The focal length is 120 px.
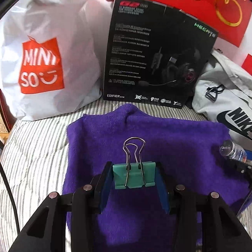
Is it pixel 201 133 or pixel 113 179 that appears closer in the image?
pixel 113 179

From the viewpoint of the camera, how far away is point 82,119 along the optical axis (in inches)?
7.12

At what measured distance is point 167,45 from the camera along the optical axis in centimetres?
17.4

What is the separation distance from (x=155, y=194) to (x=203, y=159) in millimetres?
125

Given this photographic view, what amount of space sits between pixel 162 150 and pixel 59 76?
0.661 ft

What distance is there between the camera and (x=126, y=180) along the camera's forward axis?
0.343 ft

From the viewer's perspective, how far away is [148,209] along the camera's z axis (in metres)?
0.129

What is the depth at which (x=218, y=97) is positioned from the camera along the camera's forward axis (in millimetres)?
226

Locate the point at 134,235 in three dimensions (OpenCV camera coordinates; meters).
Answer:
(0.008, 0.139, 0.104)

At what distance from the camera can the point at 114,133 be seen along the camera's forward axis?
18.9 cm

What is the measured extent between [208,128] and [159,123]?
0.415 ft

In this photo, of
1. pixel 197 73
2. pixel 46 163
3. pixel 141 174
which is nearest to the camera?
pixel 141 174

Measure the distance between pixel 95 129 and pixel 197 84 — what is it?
0.885ft

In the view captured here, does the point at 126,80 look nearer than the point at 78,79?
No

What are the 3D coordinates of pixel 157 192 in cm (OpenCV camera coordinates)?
(4.4, 9.5, 14.7)

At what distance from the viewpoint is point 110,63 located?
204mm

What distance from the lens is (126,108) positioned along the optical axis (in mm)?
196
